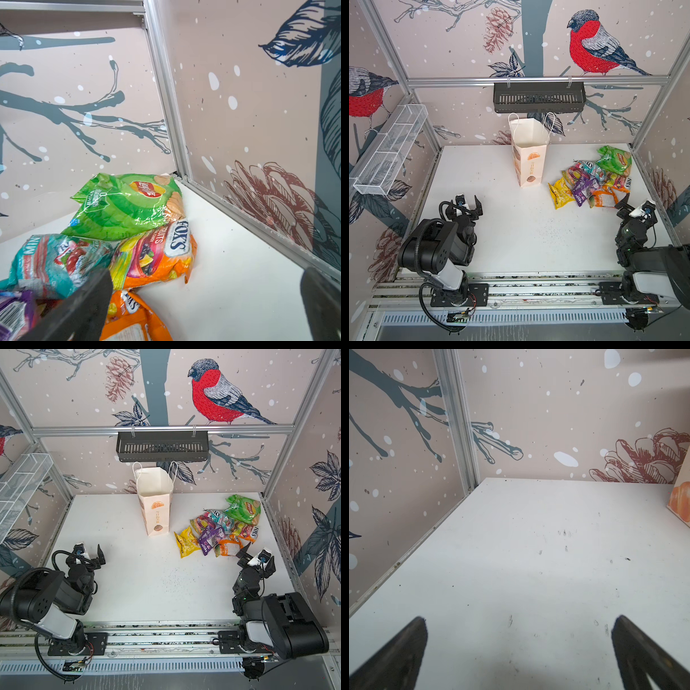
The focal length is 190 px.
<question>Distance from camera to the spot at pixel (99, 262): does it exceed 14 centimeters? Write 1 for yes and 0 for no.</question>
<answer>1</answer>
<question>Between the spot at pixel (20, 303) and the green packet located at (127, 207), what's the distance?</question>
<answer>approximately 16.1 centimeters</answer>
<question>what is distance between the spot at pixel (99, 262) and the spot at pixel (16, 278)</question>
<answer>approximately 8.3 centimeters</answer>
